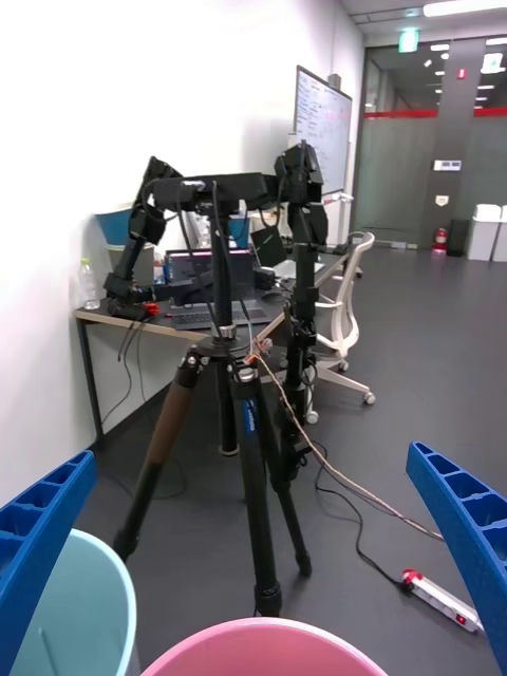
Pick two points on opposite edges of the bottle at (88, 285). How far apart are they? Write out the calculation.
Actual span ≈ 21.4 cm
Opposite edges: (84, 257), (92, 308)
Span in the image = sqrt((92 - 84)^2 + (308 - 257)^2) = 52 px
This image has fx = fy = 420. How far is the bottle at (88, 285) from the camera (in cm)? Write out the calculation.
Depth = focal length * actual span / span in the image = 420 * 21.4 / 52 = 172.8 cm
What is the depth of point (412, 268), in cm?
514.7
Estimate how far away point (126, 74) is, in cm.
174.6
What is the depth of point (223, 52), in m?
2.411
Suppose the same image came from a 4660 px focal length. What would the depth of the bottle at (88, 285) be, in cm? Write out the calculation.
Depth = focal length * actual span / span in the image = 4660 * 21.4 / 52 = 1917.8 cm
